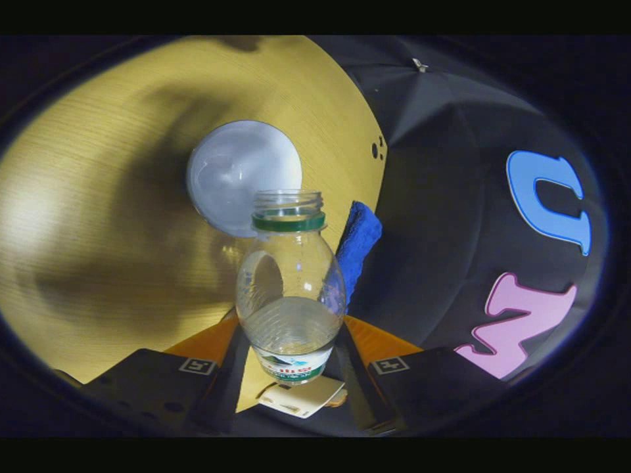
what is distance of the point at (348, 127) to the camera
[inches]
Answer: approx. 12.9 inches
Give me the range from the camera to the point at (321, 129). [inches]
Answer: approx. 10.1 inches
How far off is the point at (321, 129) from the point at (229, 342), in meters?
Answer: approx. 0.309 meters
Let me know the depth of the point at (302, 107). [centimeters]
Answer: approx. 21.4 centimeters
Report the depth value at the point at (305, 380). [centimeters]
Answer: approx. 11.9 centimeters
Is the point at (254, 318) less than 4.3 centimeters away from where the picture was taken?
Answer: no
